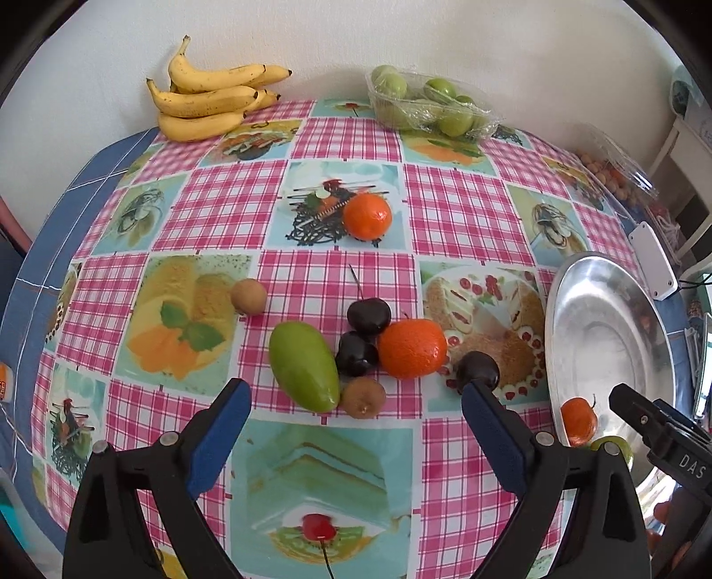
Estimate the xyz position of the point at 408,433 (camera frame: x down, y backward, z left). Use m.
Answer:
(0.079, -0.156, -0.033)

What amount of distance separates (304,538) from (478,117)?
0.460 metres

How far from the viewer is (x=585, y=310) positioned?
19.6 centimetres

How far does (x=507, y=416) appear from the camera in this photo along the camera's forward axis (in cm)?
7.9

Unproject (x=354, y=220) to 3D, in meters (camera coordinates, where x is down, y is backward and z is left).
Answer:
(-0.064, -0.196, 0.000)

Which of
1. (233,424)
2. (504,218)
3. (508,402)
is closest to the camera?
(233,424)

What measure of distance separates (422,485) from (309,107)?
0.480 m

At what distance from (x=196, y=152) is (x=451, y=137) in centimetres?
35.1

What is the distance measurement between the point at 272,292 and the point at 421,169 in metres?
0.204

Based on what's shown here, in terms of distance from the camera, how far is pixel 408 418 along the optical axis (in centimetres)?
16.0

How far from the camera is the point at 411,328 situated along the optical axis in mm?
152

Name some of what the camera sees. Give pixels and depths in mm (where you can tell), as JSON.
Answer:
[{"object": "small brown fruit", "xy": [248, 297], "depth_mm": 171}, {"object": "brown kiwi", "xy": [363, 397], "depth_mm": 145}, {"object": "green mango", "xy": [303, 366], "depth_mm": 142}, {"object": "bowl", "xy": [622, 290]}]

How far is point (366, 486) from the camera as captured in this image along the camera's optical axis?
0.459ft

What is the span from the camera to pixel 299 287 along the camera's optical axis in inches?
7.82

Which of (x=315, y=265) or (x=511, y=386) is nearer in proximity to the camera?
(x=511, y=386)

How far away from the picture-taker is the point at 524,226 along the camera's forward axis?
23.9 centimetres

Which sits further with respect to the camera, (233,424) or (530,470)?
(233,424)

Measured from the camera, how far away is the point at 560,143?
0.350 metres
